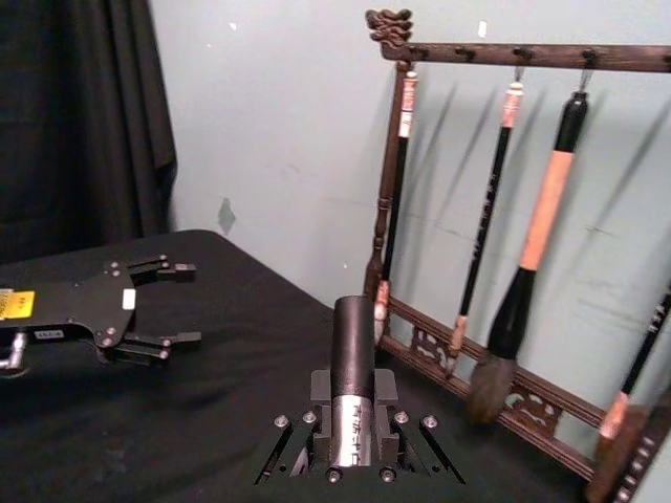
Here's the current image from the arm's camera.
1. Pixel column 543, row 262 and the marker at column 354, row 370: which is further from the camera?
It would be pixel column 543, row 262.
